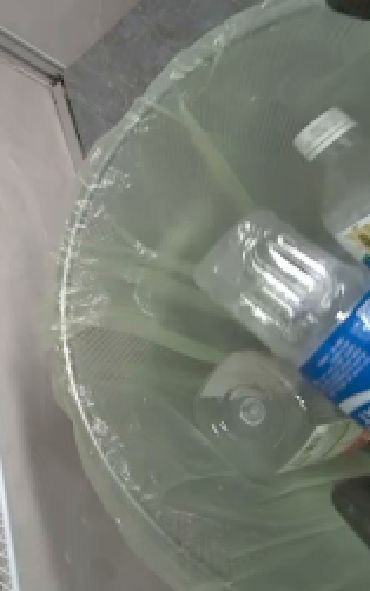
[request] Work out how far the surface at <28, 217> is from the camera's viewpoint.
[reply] 0.57 meters
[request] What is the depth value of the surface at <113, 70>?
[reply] 0.68 meters
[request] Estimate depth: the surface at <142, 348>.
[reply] 0.29 meters
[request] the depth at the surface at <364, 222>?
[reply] 0.25 meters
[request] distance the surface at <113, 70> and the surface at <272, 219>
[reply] 0.52 meters
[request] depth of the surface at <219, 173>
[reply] 0.30 meters
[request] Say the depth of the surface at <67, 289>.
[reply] 0.27 meters
